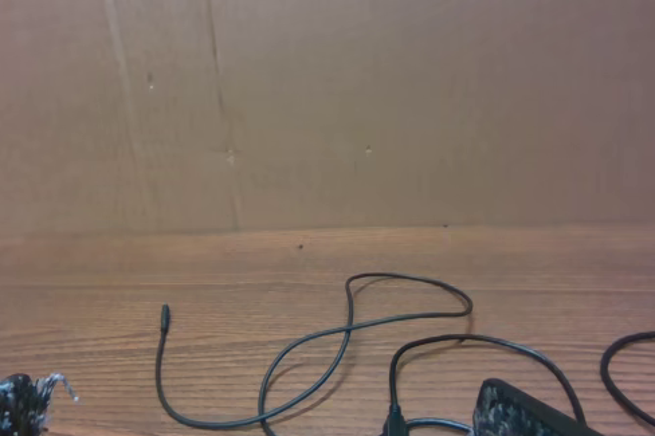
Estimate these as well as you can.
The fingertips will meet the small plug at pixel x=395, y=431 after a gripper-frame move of 88 millimetres to the right, 169 millimetres down and 142 millimetres forward.
